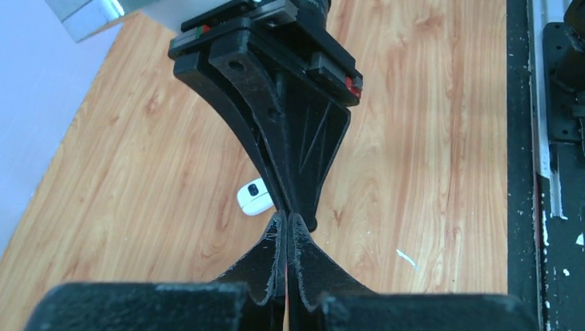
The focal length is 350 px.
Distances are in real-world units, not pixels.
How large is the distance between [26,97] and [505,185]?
0.708 meters

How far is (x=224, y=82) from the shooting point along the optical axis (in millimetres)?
183

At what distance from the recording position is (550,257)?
15.38 inches

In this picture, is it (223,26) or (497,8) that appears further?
(497,8)

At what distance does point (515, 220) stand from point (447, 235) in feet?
0.274

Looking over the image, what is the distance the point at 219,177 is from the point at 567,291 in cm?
45.2

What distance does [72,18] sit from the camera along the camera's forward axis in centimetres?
13.8

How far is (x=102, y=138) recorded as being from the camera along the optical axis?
1.941 ft

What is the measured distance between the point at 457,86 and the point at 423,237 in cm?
23.6

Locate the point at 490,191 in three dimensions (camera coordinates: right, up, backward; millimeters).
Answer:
(250, -34, -435)

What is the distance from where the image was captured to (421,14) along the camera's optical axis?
0.582m

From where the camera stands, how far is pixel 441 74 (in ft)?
1.722

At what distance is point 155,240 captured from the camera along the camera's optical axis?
0.489 m

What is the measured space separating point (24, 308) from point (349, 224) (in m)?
0.477

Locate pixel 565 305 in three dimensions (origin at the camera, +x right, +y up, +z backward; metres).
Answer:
(0.296, -0.152, -0.368)

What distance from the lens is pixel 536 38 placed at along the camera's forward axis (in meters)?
0.523

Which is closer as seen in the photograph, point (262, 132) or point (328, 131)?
point (262, 132)

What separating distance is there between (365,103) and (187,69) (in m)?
0.389

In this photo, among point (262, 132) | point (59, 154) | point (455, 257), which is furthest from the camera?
point (59, 154)

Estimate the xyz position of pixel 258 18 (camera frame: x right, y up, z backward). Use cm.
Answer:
(-1.5, 6.5, -15.7)

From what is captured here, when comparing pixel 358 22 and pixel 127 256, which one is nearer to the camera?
pixel 127 256

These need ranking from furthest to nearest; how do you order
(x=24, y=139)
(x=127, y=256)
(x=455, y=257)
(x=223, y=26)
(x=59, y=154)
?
1. (x=59, y=154)
2. (x=24, y=139)
3. (x=127, y=256)
4. (x=455, y=257)
5. (x=223, y=26)

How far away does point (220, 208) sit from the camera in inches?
19.39
